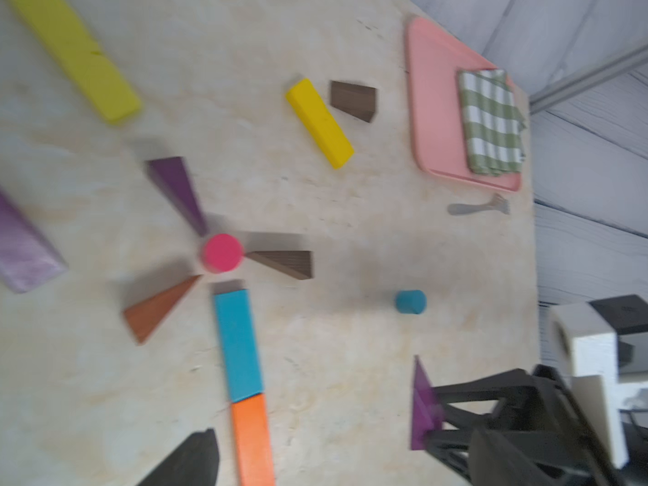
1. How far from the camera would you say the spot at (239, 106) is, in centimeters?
around 31.2 centimeters
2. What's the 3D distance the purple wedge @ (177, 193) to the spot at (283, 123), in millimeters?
around 142 millimeters
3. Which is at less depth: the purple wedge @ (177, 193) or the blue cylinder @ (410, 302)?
the purple wedge
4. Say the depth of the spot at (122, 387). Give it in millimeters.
around 231 millimeters
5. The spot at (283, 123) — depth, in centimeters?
around 33.7 centimeters
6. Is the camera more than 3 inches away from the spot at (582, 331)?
yes
